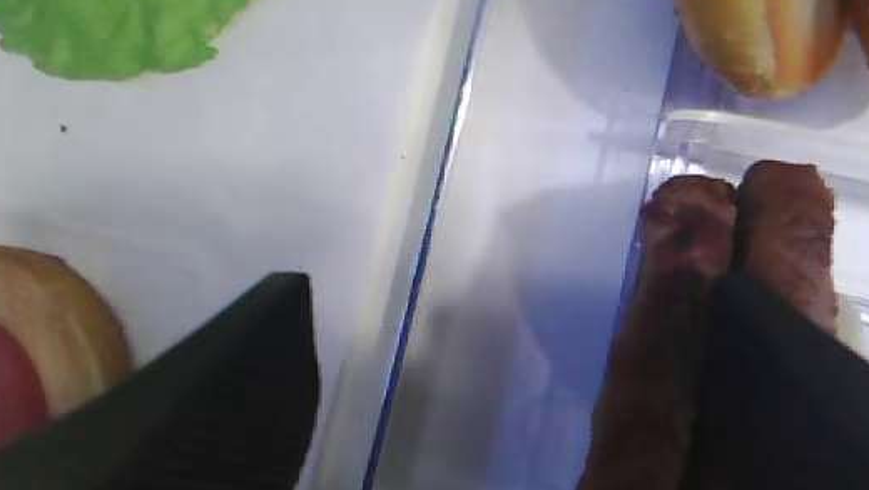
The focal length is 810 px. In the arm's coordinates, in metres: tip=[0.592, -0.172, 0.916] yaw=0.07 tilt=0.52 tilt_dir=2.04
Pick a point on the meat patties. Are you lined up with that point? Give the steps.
Meat patties: pixel (687, 358)
Spot straight below the gripper: (592, 275)
Offset right in the picture: about 0.026 m
Offset up in the picture: about -0.006 m
Picture right, in the arm's axes = (cos(yaw), sin(yaw)) = (cos(0.07), sin(0.07)) = (0.998, 0.070)
Picture up, in the arm's axes = (-sin(yaw), cos(yaw)) = (-0.070, 0.998)
Move = offset right * picture right + offset up * picture up = 0.026 * (0.998, 0.070) + (-0.006) * (-0.070, 0.998) = (0.026, -0.004) m
Target = tip + move = (0.592, -0.172) + (0.026, -0.004) = (0.618, -0.176) m
Distance to move = sqrt(0.026^2 + (-0.004)^2) = 0.026 m
Lined up (within 0.02 m)? 0.026 >= 0.02, so no
